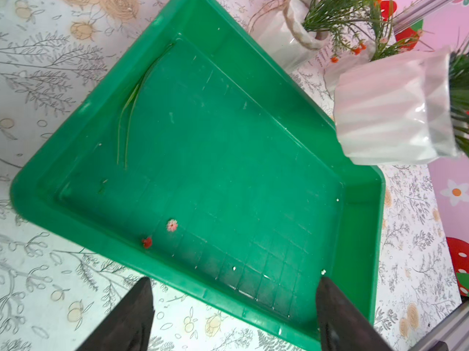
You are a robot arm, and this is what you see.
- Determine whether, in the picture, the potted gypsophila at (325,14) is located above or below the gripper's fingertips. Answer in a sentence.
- In the picture, the potted gypsophila at (325,14) is above the gripper's fingertips.
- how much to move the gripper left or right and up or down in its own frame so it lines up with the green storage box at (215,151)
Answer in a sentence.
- The alignment correction needed for the green storage box at (215,151) in the gripper's frame is 1.0 inches to the left and 1.8 inches down.
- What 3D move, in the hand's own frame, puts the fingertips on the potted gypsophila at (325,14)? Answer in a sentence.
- My fingers reach the potted gypsophila at (325,14) once I move 4.4 inches to the right, 3.5 inches up and 11.2 inches forward.
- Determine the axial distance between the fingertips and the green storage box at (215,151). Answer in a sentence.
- Counting only the direction the gripper points, the green storage box is ahead of the jaw tips by 7.6 inches.
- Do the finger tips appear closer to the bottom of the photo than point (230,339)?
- No.
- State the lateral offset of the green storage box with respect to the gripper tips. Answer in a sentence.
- The lateral shift required before the jaws line up with the green storage box is 1.0 inches to the left.
